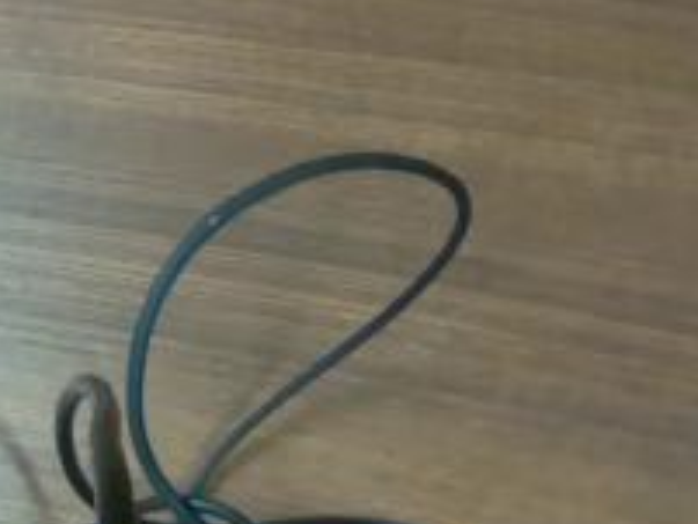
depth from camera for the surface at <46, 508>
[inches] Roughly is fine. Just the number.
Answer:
16
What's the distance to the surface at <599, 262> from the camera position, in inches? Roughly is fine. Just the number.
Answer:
17
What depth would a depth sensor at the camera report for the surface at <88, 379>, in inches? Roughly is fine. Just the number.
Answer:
16
